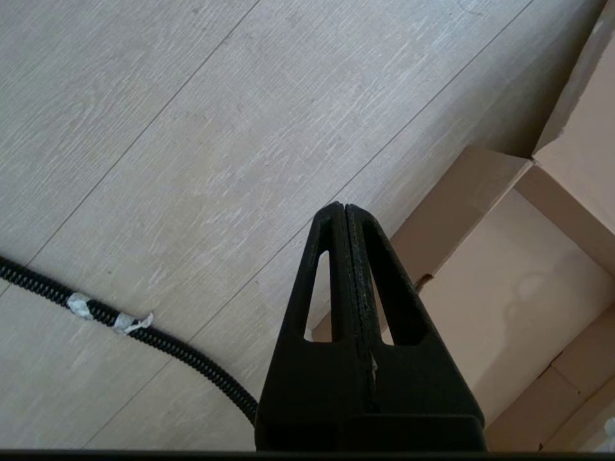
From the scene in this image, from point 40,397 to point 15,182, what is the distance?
0.984 feet

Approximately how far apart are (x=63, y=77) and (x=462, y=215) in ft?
1.400

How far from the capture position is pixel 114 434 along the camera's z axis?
0.586 metres

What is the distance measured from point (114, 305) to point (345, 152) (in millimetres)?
339

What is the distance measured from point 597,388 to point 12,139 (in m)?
0.761

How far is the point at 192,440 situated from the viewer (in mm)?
598

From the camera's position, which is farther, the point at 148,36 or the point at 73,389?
the point at 73,389

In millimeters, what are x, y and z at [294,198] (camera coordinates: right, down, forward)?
(-15, -36, 483)

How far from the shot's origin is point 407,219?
501 millimetres

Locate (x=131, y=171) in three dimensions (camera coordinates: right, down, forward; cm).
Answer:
(-19.5, -6.5, 46.1)

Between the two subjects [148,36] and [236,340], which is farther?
[236,340]

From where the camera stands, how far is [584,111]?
35.7 cm

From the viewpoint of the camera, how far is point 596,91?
358 mm

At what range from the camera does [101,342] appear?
53.6cm

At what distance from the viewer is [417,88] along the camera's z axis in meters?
0.448

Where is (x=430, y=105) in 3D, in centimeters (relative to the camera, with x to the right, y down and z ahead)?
(13.5, -13.7, 45.6)

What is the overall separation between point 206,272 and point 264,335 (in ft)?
0.379

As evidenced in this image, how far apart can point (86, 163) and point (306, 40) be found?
10.70 inches

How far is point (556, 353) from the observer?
1.935 ft

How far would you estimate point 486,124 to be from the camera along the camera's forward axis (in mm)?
467
